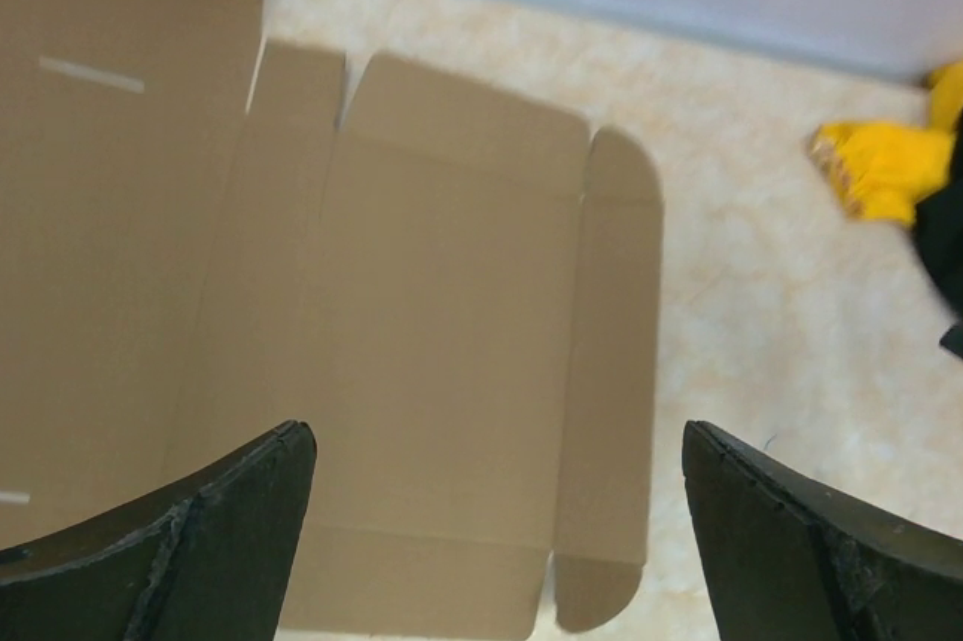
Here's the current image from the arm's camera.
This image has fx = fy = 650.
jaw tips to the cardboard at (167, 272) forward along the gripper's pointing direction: 205 mm
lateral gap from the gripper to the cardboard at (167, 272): left: 198 mm
